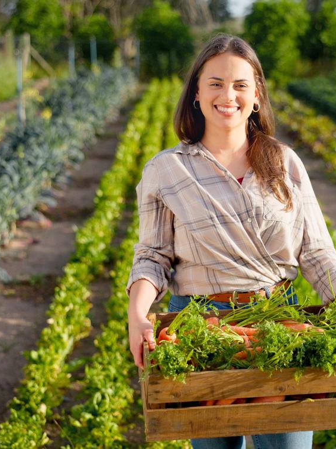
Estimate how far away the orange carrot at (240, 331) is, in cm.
179.7
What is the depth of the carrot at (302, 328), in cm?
178.7
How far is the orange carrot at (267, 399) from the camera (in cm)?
171.9
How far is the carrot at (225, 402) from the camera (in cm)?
169.7
